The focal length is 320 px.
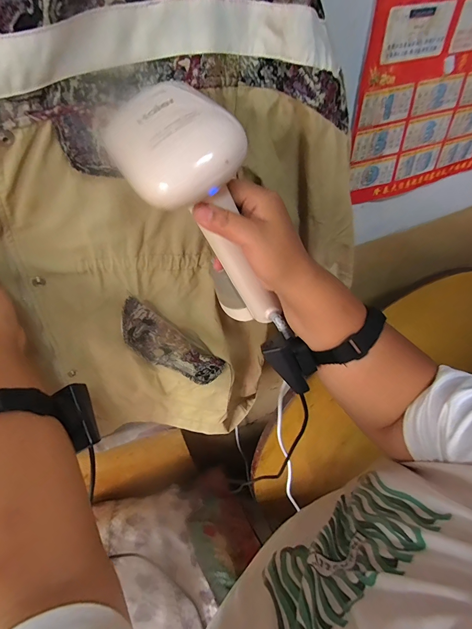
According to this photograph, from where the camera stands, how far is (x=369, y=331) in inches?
12.47

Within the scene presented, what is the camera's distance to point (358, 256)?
0.710 m

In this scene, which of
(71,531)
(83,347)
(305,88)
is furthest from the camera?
(83,347)

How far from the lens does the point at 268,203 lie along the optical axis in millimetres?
282

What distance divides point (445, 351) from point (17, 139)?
1.336 metres

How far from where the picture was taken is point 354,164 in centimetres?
50.1

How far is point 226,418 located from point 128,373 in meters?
0.208

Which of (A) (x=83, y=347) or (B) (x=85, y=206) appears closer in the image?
(B) (x=85, y=206)

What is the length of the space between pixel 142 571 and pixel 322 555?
17.18 inches

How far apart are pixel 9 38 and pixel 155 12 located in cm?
11.6

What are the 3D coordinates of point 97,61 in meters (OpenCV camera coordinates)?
(-0.120, -0.219, 0.274)

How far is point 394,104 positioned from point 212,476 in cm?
96.2

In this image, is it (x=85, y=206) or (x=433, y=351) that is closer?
(x=85, y=206)

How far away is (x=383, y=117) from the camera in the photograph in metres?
0.459

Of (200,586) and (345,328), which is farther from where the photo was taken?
(200,586)

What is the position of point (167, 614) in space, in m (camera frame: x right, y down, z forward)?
(-0.115, 0.507, 0.533)

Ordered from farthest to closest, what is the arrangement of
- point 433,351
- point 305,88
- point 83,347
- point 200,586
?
point 433,351
point 200,586
point 83,347
point 305,88

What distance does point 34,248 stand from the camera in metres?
0.353

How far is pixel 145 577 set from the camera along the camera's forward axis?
56.1cm

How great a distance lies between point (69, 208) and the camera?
1.122 ft

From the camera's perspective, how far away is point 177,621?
0.532 metres

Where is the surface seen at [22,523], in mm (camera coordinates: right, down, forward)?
(-147, 144, 217)

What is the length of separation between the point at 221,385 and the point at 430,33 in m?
0.566
